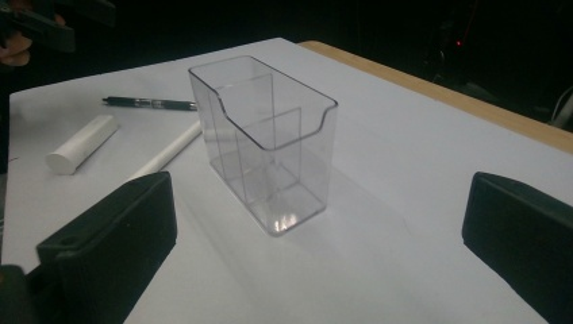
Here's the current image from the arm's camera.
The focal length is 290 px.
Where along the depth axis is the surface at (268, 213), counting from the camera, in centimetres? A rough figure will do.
Its depth is about 22 cm.

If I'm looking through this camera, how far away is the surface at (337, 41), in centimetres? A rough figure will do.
151 cm, roughly.

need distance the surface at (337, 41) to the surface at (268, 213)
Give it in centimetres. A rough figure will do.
148 cm or so.

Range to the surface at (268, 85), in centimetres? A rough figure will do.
Estimated at 26 cm.

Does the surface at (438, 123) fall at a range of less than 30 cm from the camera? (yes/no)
no

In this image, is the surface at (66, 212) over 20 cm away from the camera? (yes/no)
yes

